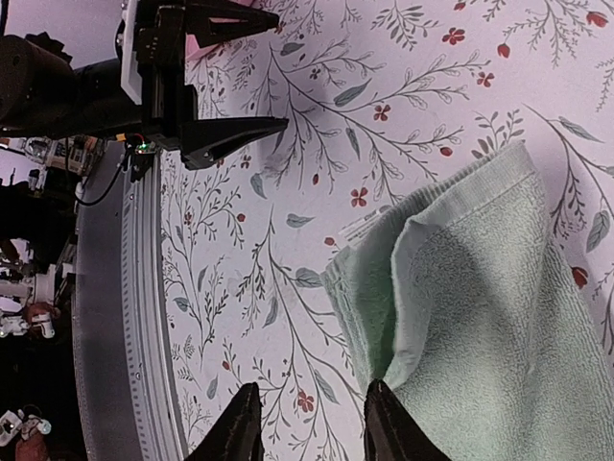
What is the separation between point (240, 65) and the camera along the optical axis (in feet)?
1.150

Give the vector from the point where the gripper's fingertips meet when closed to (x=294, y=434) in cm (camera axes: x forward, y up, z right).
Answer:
(11.5, -9.9, -1.2)

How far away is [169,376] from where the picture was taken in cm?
32.4

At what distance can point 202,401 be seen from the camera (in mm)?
279

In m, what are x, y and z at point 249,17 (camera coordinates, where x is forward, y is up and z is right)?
(0.220, 0.167, -0.047)

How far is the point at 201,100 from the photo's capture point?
0.391 m

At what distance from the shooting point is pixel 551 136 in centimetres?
14.0

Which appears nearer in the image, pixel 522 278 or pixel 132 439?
pixel 522 278

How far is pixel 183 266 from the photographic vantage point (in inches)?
13.24

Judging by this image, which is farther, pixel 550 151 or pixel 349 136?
pixel 349 136

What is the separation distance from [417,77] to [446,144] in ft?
0.188

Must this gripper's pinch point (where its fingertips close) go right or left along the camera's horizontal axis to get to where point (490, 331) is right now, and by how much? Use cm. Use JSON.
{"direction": "right", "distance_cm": 7.9}

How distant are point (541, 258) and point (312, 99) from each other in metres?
0.213

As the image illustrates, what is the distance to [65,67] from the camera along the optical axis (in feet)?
0.540

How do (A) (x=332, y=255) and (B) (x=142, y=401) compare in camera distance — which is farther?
(B) (x=142, y=401)

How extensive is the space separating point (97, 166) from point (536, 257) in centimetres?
90.6

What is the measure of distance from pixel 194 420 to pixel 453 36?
0.410m

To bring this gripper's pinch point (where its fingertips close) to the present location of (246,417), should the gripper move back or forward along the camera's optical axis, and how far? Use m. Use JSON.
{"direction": "back", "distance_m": 0.018}

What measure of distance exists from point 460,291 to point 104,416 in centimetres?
64.4

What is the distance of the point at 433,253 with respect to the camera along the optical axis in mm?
148

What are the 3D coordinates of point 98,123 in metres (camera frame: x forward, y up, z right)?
(0.208, 0.081, -0.162)

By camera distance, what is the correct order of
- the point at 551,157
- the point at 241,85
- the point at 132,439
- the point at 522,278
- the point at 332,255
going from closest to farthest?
the point at 522,278 < the point at 551,157 < the point at 332,255 < the point at 241,85 < the point at 132,439

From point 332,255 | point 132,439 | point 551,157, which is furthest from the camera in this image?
point 132,439

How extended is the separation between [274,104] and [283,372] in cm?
23.2

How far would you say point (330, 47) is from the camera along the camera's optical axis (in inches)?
10.25

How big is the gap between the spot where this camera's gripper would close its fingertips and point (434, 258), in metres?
0.089

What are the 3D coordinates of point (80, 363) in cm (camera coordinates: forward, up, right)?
(60.0, -32.1, -54.3)
